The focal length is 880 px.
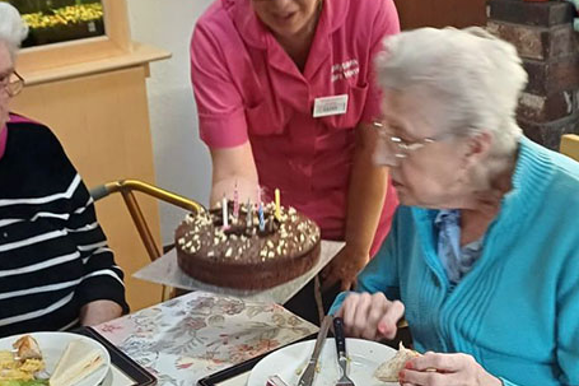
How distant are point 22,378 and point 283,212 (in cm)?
56

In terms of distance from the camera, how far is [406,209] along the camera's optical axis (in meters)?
1.54

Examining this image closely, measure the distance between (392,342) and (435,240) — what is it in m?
0.23

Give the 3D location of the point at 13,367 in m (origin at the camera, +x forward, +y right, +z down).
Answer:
(1.39, -0.42, 0.27)

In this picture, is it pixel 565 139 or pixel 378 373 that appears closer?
pixel 378 373

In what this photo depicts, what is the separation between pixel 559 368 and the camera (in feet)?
4.40

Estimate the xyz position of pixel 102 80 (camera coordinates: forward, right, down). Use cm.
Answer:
(283, -58, -35)

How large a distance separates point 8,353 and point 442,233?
72 cm

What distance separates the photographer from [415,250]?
1509 millimetres

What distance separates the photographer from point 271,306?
5.21 feet

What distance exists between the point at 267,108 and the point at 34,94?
0.98m

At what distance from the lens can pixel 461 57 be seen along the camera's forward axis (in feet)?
4.25

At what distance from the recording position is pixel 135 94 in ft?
9.57

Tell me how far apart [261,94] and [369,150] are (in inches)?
11.1

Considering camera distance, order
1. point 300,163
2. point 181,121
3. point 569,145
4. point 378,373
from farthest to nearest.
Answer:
point 181,121 > point 300,163 > point 569,145 > point 378,373

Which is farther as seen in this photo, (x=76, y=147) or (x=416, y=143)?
(x=76, y=147)

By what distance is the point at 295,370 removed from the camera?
133 centimetres

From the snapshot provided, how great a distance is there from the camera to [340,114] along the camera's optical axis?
2.03 metres

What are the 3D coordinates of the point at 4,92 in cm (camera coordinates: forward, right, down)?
(169, -53, -19)

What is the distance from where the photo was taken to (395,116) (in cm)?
133

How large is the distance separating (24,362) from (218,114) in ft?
2.51

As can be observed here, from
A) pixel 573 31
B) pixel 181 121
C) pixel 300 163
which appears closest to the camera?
pixel 300 163

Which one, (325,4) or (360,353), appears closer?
(360,353)
